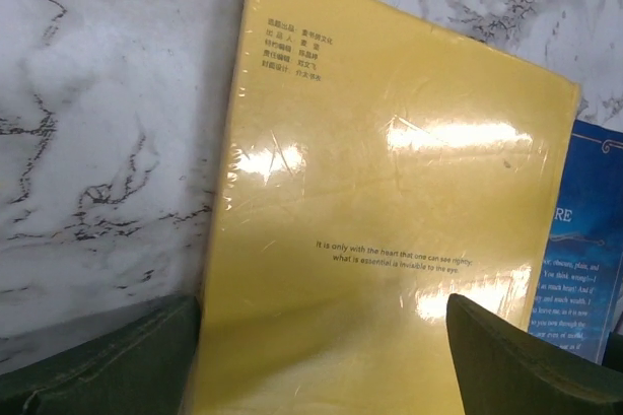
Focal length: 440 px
Assuming the fingertips can cover 11 centimeters in a straight line, is the blue book at (608,159) close enough for them to reach? (yes/no)
Answer: No.
Which way across the photo must the blue book at (608,159) be dragged so that it reaches the yellow book at (399,127)? Answer right or left.
Answer: Left.
